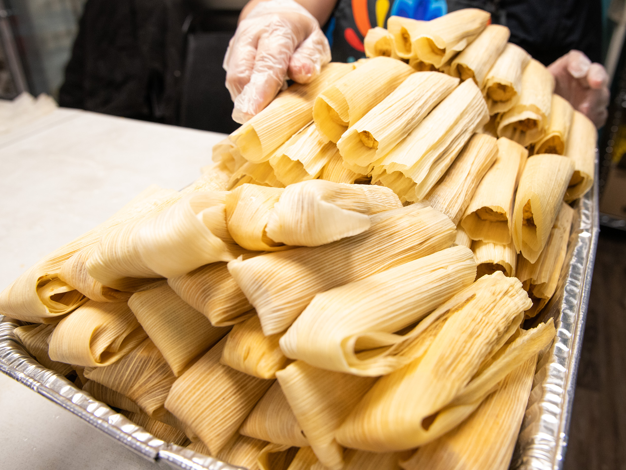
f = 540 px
Prompt: How far into the scene is the disposable plastic glove seen at <272, 53>, counting from the camera?
1) 303mm
2) 1789mm
3) 990mm
4) 548mm
Response: 4

Prompt: How far does the disposable plastic glove seen at <272, 53> sit from the folded corn husk seen at <337, 263>?
1) 534mm
2) 138mm
3) 271mm
4) 70mm
Response: 3

Prompt: distance from camera to the folded corn husk seen at <337, 263>?
1) 552mm
2) 372mm
3) 170mm
4) 251mm
Response: 2

